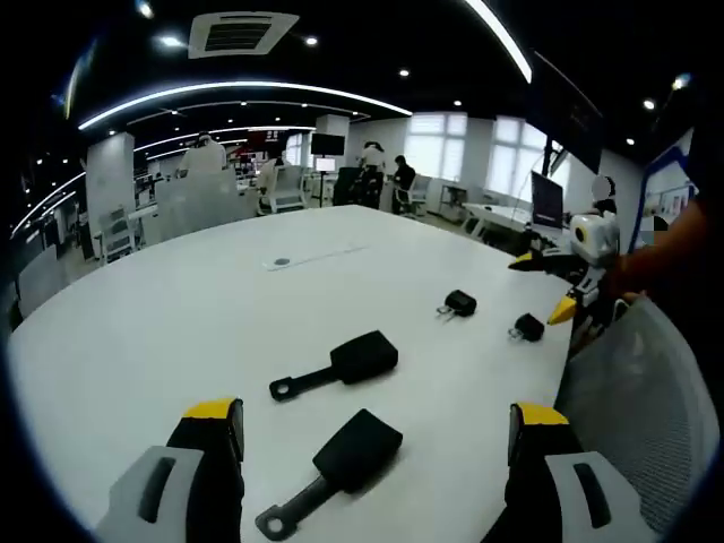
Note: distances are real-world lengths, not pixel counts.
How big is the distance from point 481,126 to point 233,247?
4.943 metres

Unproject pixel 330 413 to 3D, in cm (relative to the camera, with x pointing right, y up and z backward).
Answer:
(-4.6, -13.1, -22.9)

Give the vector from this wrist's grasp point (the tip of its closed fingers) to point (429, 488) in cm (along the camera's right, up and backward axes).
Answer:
(4.7, -12.0, -4.2)

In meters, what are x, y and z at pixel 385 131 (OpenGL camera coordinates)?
(0.293, 4.102, -5.225)

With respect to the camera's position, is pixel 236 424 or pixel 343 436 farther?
pixel 343 436

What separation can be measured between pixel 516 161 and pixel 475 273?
427.6 cm

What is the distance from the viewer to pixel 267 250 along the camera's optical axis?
0.619 meters

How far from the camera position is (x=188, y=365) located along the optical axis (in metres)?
0.244

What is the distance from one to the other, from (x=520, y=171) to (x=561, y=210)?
139.61 inches

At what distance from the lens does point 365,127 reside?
558.4 cm

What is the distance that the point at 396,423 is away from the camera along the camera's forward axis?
223mm

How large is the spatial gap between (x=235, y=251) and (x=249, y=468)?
1.963 feet

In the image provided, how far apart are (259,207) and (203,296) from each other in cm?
276.7

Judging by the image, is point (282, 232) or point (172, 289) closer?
point (172, 289)

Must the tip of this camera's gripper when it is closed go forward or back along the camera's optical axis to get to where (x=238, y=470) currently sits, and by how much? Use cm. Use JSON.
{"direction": "back", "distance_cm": 6.1}

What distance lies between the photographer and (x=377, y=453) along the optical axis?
16.7 cm

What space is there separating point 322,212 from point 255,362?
37.33 inches

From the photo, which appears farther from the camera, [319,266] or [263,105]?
[263,105]

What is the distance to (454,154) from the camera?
4.176 meters

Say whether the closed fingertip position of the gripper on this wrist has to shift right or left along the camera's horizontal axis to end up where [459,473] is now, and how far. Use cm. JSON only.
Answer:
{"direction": "right", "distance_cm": 7.9}

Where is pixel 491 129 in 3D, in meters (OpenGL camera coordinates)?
(2.256, 3.083, -3.427)

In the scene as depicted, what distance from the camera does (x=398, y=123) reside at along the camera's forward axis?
4.873m

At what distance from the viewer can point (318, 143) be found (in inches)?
133.56

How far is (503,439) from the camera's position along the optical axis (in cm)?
19.8

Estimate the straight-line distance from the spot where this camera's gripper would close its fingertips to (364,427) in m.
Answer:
0.099

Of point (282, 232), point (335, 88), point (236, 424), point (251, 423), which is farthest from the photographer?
point (335, 88)

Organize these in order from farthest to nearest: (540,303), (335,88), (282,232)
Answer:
(335,88), (282,232), (540,303)
